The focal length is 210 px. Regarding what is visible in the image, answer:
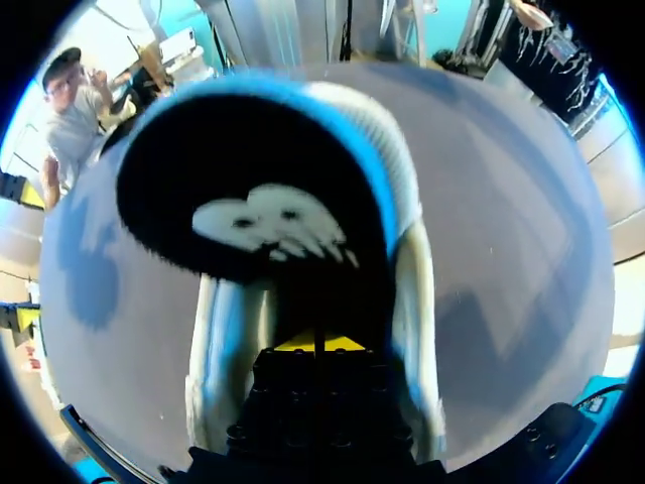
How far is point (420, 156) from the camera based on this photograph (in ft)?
0.54

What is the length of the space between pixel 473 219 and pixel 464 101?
0.615 ft

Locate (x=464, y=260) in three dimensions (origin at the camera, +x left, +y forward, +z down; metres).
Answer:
(-0.112, 0.140, 0.011)

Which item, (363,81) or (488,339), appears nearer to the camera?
(488,339)

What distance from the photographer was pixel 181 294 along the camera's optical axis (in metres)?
0.14

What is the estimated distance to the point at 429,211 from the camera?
0.496 feet

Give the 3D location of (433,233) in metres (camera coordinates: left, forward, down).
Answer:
(-0.086, 0.147, -0.010)

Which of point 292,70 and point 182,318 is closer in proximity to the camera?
point 182,318

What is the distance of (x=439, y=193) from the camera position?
15.5 centimetres

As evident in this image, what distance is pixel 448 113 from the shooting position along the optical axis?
180 mm

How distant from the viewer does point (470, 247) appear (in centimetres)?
14.2

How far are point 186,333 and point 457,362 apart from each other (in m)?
0.21

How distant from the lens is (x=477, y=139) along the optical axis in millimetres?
170

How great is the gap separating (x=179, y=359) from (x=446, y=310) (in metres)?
0.22

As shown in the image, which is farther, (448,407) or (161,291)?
(161,291)

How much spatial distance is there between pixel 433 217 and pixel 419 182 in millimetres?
32

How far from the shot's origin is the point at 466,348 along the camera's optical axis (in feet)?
0.41

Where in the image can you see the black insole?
(252,192)
